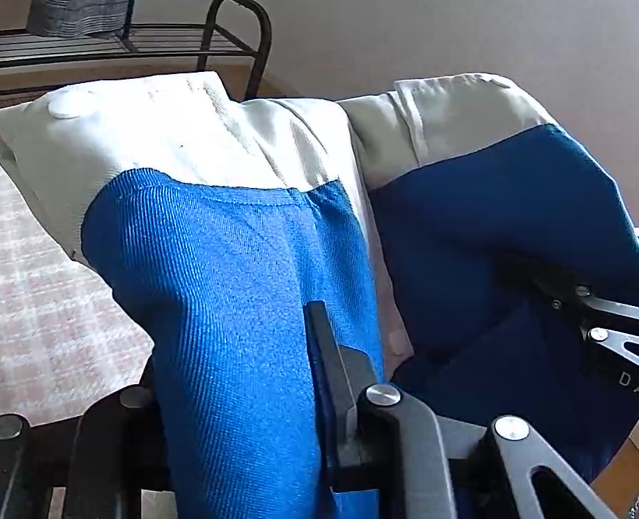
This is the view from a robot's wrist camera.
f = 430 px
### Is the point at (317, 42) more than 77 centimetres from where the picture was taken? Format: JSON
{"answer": true}

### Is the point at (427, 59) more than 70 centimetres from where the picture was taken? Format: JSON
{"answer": true}

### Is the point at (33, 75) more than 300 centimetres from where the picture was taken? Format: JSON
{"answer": false}

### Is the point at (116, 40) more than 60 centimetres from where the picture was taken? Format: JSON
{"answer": true}

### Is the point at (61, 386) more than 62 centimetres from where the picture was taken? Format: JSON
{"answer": false}

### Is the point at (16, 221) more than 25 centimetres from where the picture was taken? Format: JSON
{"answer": true}

